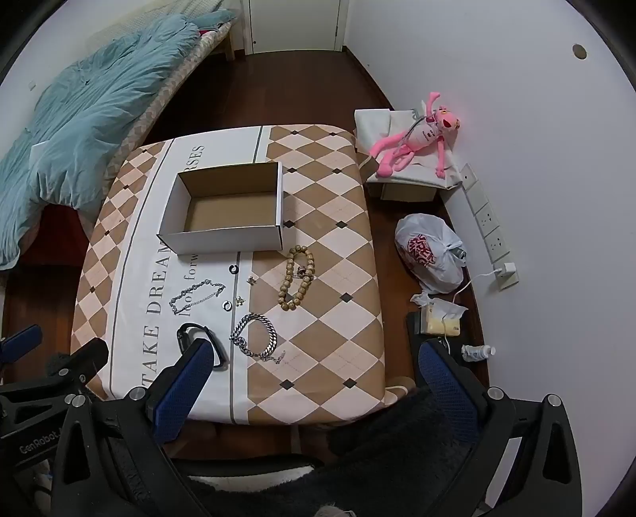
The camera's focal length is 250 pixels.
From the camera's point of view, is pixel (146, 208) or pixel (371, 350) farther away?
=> pixel (146, 208)
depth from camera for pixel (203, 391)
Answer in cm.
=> 28.2 cm
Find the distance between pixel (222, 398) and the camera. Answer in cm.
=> 28.2 cm
